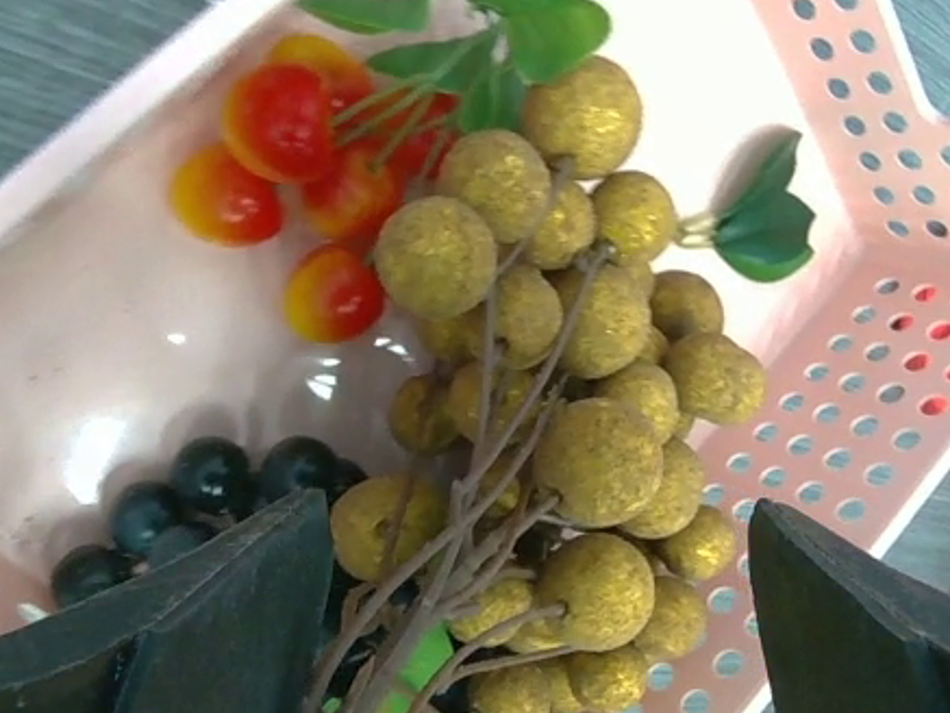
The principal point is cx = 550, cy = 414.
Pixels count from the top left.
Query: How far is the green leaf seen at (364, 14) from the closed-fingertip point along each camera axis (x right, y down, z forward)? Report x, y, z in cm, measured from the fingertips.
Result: -3.7, -10.2, 3.0
